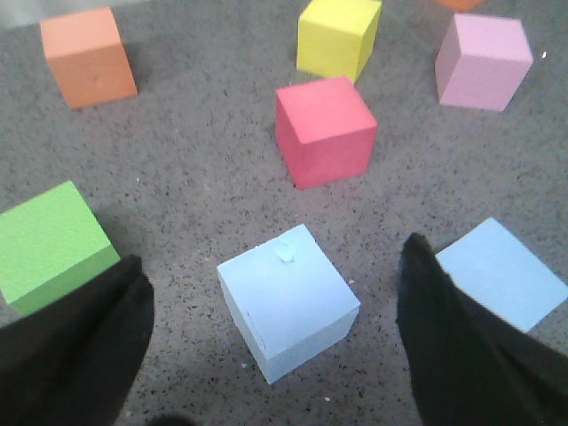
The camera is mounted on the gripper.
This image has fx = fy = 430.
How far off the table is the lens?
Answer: The camera is at 11.4 inches.
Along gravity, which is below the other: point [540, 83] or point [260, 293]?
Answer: It's point [540, 83].
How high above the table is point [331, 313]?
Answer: Its height is 2.3 inches.
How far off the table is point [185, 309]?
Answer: It's 0.0 inches up.
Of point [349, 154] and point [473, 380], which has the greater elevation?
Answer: Point [473, 380] is higher.
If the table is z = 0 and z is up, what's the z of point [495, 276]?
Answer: Its height is 2.7 inches.
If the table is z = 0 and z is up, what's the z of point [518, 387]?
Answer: Its height is 8.5 inches.
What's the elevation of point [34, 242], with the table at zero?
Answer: Its height is 2.4 inches.
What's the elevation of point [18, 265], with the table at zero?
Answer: Its height is 2.4 inches.
